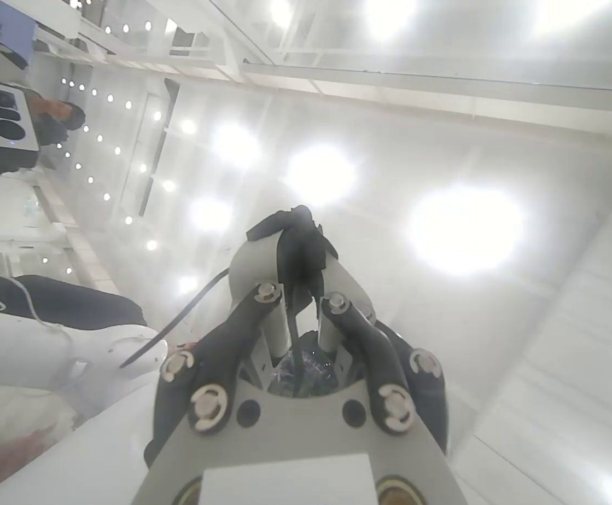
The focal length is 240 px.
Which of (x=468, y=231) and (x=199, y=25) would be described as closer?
(x=468, y=231)

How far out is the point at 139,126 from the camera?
17.838 feet

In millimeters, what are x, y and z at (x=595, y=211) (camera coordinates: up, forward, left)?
(510, 2914, -3525)

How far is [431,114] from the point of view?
3.388 meters

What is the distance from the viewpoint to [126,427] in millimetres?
295

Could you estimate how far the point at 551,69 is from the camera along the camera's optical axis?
2.725 meters

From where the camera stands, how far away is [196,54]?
473.6 cm

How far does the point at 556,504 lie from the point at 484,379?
1.484m

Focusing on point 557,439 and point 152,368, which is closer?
point 152,368

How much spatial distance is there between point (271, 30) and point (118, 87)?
3.833 m

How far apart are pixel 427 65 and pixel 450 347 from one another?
3.935m

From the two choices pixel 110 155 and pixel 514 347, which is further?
pixel 110 155

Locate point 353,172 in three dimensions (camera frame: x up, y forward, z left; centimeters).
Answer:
(130.8, 386.6, -77.5)

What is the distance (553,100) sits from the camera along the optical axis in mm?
2705

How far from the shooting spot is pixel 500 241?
10.760 feet

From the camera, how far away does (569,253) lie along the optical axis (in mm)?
3062

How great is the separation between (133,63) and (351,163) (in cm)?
544.1

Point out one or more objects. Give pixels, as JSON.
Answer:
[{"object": "black zip tie", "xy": [162, 336]}]
